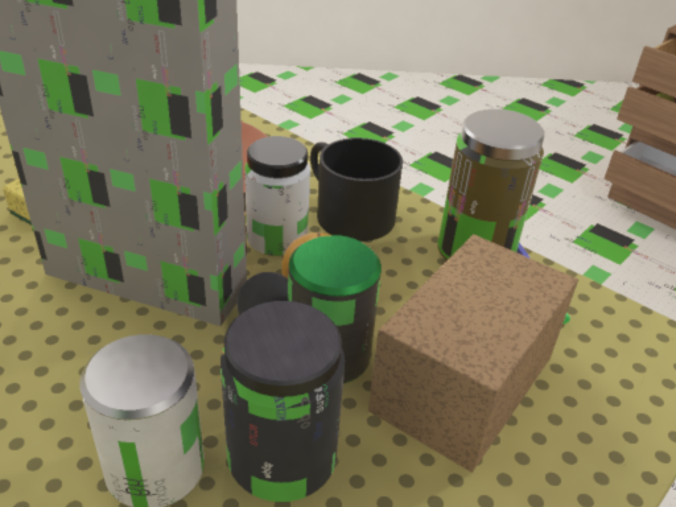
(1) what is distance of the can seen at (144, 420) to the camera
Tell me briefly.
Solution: 43.4 centimetres, roughly.
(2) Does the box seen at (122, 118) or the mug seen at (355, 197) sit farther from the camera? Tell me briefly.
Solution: I think the mug.
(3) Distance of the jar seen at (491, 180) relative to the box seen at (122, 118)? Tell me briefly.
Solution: About 32.9 centimetres, straight-line.
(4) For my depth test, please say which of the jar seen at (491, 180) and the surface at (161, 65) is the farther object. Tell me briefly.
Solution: That's the jar seen at (491, 180).
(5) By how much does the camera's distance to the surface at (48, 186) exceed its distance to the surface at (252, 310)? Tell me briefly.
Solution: Close to 13.6 centimetres.
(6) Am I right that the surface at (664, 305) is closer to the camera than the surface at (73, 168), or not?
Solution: no
